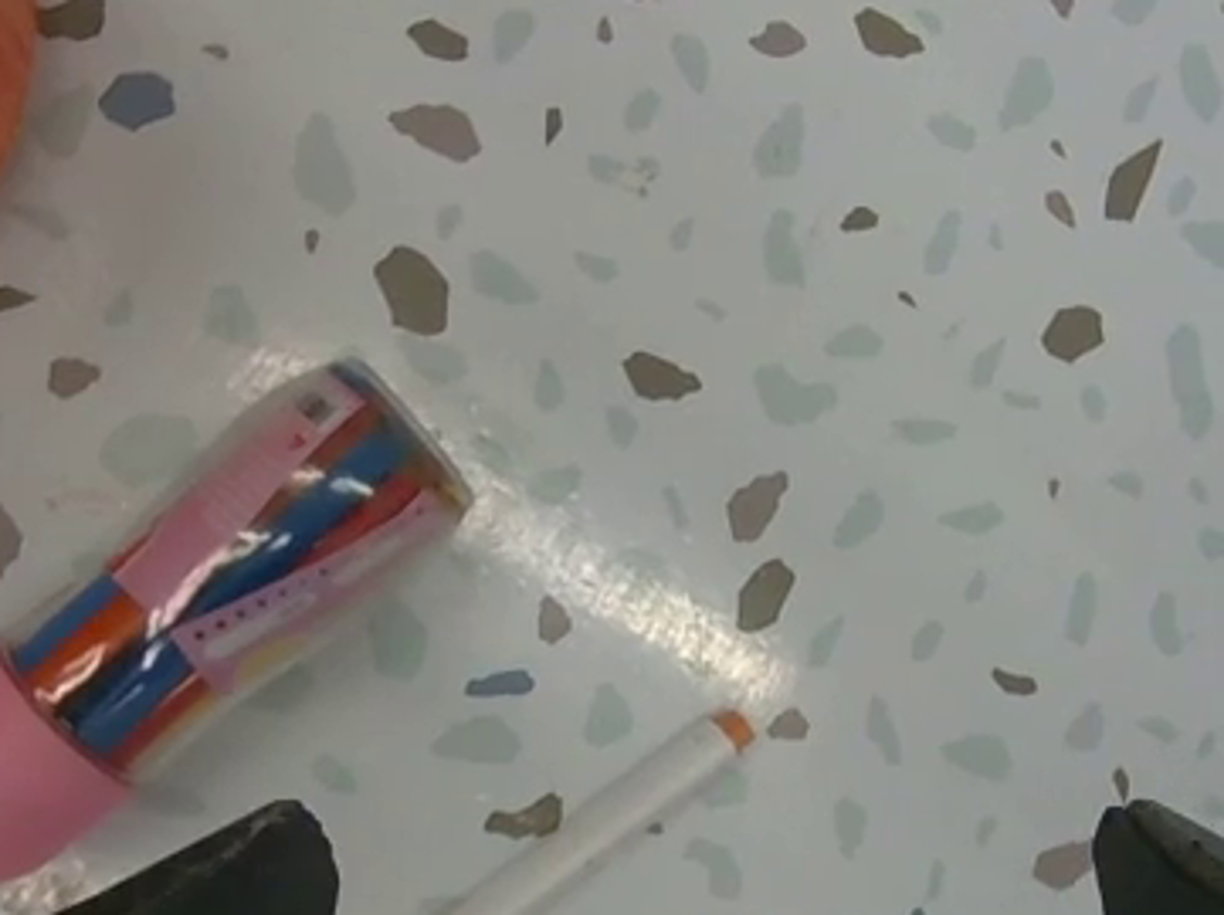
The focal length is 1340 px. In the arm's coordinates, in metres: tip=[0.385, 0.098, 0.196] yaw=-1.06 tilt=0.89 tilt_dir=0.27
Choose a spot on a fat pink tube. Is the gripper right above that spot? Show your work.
Fat pink tube: at (174, 638)
Going straight down, the gripper lands at: (505, 712)
Offset right in the image ≈ -0.071 m
Offset up in the image ≈ 0.018 m
Image right, in the arm's axes = (cos(yaw), sin(yaw)) = (cos(-1.06), sin(-1.06)) = (0.489, -0.872)
Image up, in the arm's axes = (-sin(yaw), cos(yaw)) = (0.872, 0.489)
Move = offset right × image right + offset up × image up = -0.071 × (0.489, -0.872) + 0.018 × (0.872, 0.489) = (-0.019, 0.071) m
Target = tip + move = (0.385, 0.098) + (-0.019, 0.071) = (0.366, 0.169) m
Distance to move = √((-0.019)² + 0.071²) = 0.073 m
Lined up (within 0.02 m)? 0.073 ≥ 0.02, so no
